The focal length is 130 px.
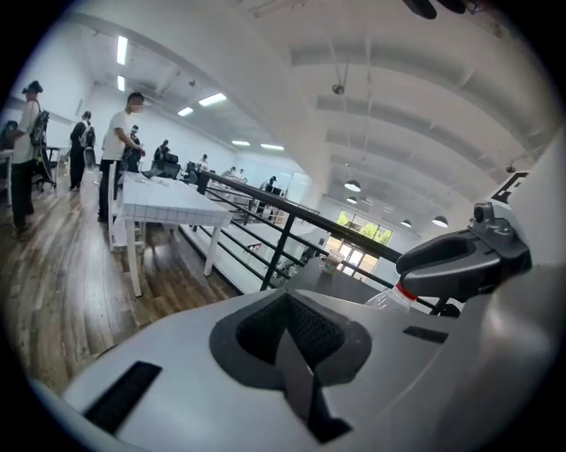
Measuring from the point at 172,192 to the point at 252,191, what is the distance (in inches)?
29.97

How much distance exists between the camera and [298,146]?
131.90 inches

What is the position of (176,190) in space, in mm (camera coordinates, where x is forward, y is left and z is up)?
(1104, 1091, 334)

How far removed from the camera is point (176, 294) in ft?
2.87

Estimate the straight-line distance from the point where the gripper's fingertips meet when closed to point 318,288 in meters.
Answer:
0.51

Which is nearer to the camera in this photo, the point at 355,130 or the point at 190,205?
the point at 190,205

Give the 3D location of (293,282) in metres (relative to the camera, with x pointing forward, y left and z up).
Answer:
(0.514, -0.031, -0.241)

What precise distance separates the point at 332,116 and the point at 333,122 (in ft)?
0.77

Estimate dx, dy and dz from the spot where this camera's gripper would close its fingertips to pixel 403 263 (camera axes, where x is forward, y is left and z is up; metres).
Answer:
(0.014, -0.130, 0.006)

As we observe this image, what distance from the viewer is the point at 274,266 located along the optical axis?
46.86 inches

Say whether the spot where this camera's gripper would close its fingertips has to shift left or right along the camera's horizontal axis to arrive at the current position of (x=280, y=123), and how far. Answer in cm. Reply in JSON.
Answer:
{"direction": "left", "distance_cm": 10.9}

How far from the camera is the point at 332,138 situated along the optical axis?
4.14m

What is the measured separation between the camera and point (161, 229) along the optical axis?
1585mm

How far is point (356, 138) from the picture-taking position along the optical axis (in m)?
3.56

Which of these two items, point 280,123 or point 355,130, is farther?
point 355,130

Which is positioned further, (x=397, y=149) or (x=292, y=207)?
(x=397, y=149)

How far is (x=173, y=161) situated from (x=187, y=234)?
1927 mm

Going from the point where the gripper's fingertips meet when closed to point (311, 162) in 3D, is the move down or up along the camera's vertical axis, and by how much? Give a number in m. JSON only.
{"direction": "up", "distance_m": 2.175}

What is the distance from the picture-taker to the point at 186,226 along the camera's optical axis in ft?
6.03

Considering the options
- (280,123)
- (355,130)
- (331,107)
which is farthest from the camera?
(355,130)

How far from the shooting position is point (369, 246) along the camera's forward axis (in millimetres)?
824

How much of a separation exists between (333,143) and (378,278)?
4963 mm

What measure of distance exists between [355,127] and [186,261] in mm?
4887

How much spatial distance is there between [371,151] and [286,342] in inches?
207.64

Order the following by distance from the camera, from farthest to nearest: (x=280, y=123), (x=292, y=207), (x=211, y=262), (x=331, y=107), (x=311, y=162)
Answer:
(x=311, y=162)
(x=331, y=107)
(x=280, y=123)
(x=211, y=262)
(x=292, y=207)

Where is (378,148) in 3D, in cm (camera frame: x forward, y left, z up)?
(352.5, -301.1, 244.5)

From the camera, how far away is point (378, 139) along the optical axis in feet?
10.22
